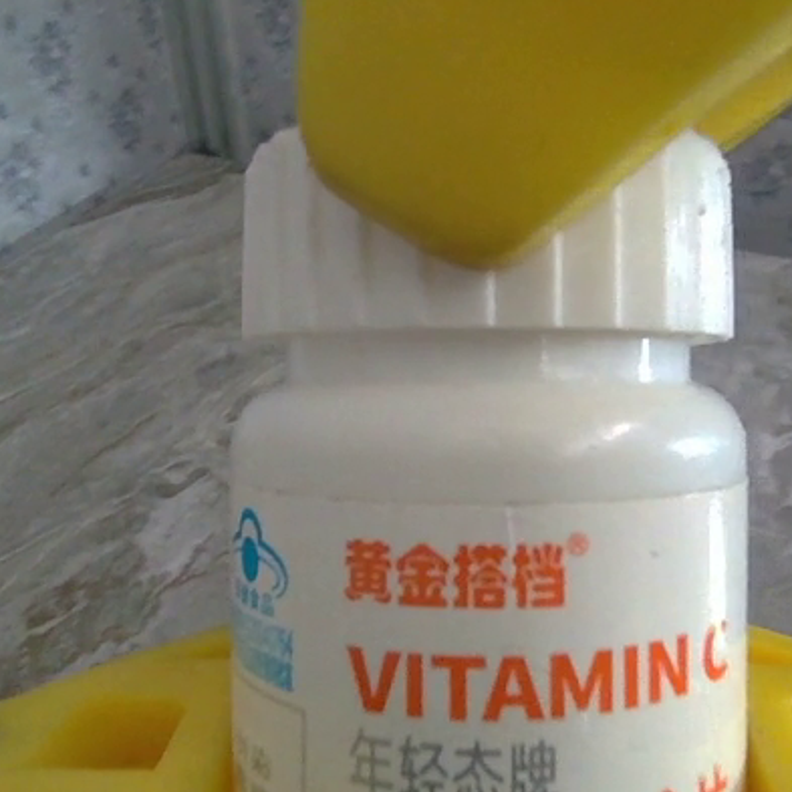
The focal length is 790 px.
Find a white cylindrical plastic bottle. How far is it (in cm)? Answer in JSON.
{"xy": [488, 565], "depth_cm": 5.0}
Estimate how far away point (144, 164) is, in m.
0.65
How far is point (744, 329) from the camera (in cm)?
48.3
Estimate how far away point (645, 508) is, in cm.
5.3
